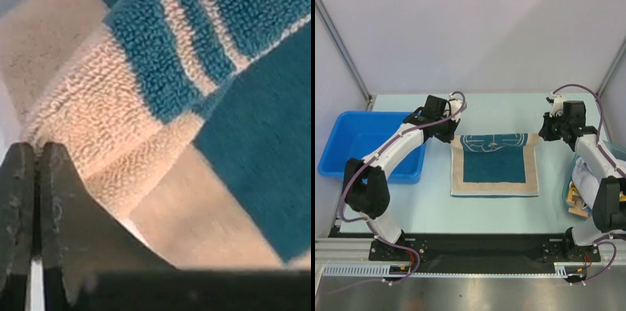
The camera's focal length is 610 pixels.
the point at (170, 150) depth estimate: 16.8 cm
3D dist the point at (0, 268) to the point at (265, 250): 23.9 cm
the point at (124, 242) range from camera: 9.0 cm
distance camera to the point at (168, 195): 29.1 cm
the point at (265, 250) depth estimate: 30.3 cm
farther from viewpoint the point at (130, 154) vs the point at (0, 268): The point at (130, 154)
